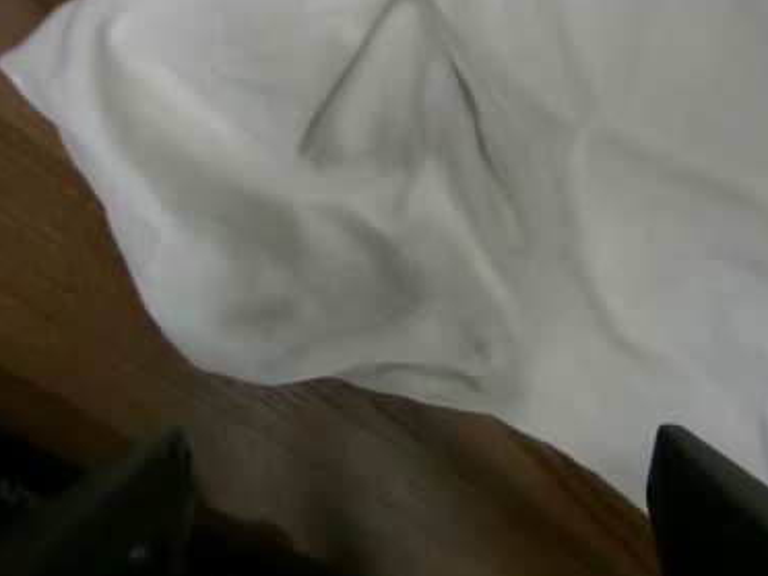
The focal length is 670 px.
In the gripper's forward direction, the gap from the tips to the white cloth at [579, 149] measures 12.2cm.
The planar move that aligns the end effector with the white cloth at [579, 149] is 4.7cm right and 0.2cm up.
